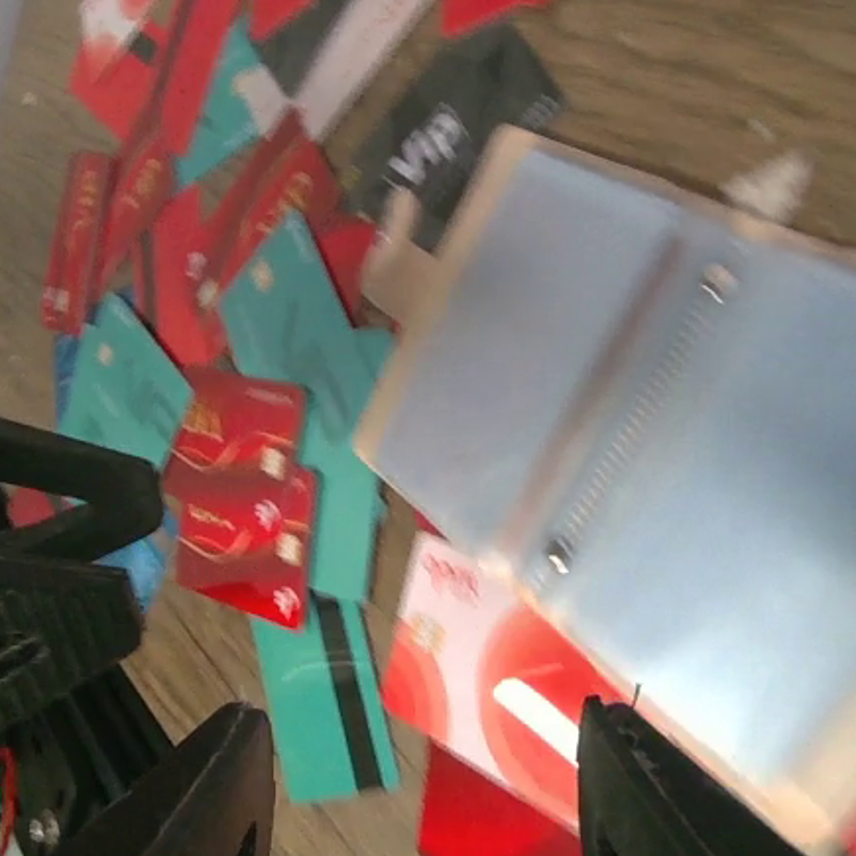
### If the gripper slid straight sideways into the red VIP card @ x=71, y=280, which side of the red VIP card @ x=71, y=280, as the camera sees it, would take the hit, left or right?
right

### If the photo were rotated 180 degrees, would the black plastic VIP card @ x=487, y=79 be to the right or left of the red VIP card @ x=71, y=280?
left

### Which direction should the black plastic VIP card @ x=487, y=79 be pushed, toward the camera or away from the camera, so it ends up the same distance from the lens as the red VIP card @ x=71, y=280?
away from the camera

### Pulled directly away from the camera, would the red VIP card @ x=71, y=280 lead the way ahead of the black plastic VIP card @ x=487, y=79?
yes

